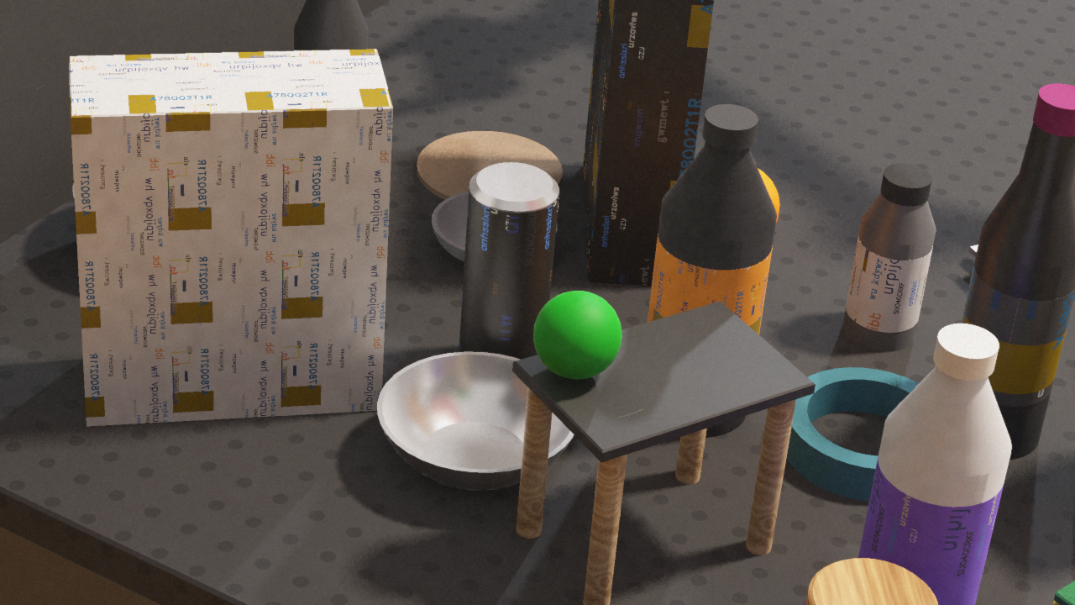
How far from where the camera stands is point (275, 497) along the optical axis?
1.259m

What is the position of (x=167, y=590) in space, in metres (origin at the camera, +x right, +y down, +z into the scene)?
(-0.201, 0.156, 1.210)

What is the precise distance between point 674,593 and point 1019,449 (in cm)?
25.6

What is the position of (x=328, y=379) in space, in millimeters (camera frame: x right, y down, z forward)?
(-123, 45, 1312)

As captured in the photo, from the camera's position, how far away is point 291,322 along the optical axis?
4.215 ft

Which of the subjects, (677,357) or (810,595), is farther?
(677,357)

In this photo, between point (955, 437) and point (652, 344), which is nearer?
point (955, 437)

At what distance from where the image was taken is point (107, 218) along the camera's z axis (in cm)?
122.4

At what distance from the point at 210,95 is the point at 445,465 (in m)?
0.241

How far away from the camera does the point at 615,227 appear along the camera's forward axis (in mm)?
1442

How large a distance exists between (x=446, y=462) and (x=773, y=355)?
209 millimetres

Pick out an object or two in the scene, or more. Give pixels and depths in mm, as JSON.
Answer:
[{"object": "bowl", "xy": [462, 419], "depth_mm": 1323}, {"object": "can", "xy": [507, 258], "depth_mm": 1302}]

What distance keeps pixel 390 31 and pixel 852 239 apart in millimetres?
429

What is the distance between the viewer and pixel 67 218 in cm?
148.6

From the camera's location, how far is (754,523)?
123.6 centimetres

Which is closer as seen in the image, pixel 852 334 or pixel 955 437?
pixel 955 437

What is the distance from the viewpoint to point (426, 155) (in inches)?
62.26

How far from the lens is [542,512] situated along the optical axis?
124.1cm
